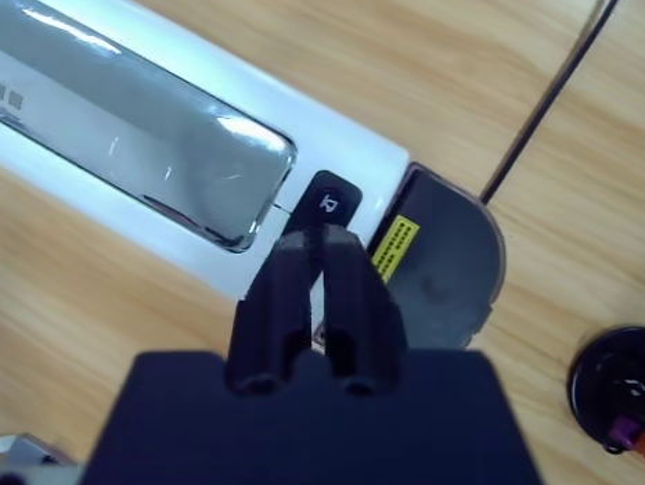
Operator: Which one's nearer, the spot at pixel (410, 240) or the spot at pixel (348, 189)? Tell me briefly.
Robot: The spot at pixel (348, 189), it seems.
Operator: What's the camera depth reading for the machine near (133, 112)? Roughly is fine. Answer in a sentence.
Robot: The camera is 159mm from the machine near (133, 112).
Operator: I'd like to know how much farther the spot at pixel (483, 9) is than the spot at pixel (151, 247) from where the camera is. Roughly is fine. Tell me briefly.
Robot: About 190mm.
